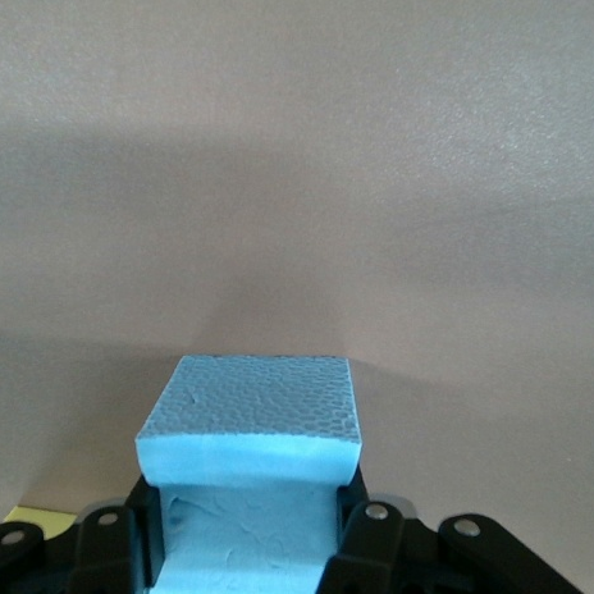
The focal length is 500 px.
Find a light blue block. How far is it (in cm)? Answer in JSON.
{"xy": [248, 443], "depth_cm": 12.3}
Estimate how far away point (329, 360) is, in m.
0.18
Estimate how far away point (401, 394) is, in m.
0.18
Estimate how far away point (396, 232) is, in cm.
16.7
